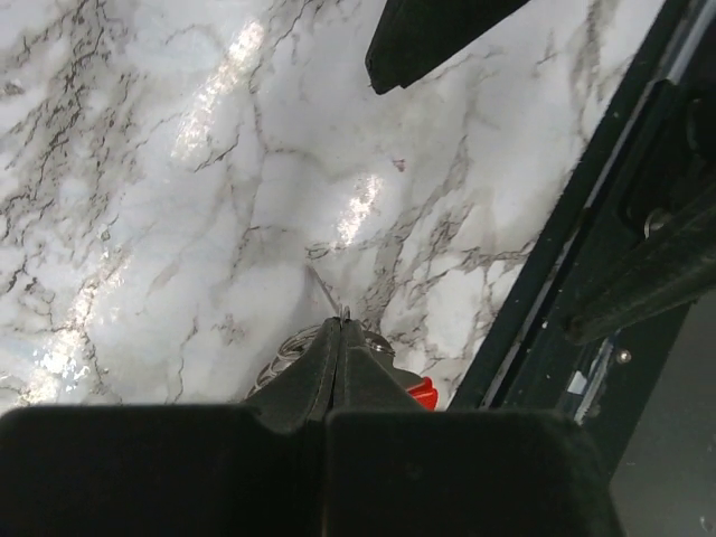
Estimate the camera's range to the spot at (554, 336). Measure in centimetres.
about 30.4 centimeters
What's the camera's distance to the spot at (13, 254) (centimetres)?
about 19.0 centimeters
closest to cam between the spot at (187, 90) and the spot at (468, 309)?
the spot at (187, 90)
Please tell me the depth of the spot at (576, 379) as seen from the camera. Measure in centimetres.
about 31.3 centimeters
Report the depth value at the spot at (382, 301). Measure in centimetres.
about 25.4 centimeters
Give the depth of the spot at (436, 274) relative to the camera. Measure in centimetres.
about 26.5 centimeters
